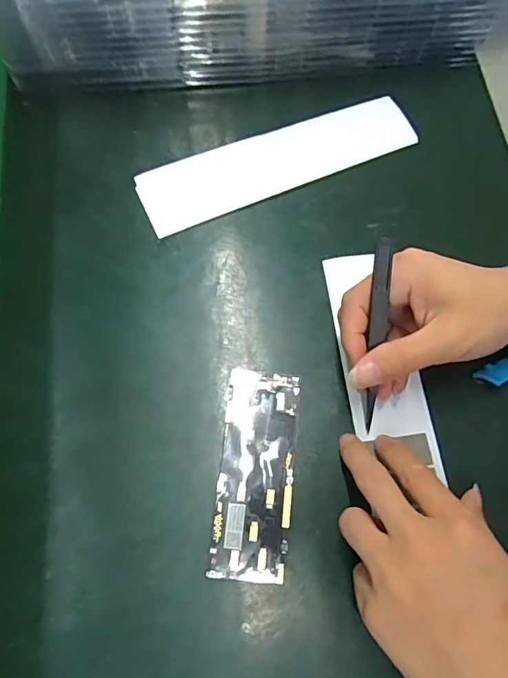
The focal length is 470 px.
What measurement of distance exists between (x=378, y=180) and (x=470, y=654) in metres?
0.313

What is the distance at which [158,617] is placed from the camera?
0.249 metres

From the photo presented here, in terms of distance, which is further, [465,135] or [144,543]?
[465,135]

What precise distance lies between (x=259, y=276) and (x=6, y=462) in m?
0.198

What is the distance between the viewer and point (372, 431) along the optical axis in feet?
0.958

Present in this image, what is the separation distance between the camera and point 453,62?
41.2cm

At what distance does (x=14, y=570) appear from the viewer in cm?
26.1

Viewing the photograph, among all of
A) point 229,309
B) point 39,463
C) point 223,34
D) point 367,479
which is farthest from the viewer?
point 223,34

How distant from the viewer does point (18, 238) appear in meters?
0.352

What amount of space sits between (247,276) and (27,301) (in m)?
0.149

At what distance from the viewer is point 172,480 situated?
11.18 inches

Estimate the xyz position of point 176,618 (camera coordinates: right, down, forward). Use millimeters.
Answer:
(-43, 153, 249)

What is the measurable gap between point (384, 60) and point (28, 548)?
0.441 m

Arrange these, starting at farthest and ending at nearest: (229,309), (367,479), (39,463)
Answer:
(229,309)
(39,463)
(367,479)

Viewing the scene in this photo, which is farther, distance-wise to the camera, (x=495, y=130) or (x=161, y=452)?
(x=495, y=130)

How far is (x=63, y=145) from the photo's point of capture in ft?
1.253

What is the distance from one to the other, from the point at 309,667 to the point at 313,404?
0.484ft

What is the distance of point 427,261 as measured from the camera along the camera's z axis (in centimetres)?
26.8

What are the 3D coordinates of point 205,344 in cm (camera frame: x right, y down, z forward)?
(-3.2, 0.5, 31.7)

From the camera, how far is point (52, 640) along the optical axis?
0.246 meters

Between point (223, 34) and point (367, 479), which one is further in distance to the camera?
point (223, 34)

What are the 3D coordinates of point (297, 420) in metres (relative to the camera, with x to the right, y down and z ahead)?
(0.027, 0.052, 0.294)

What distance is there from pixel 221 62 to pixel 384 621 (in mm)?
401
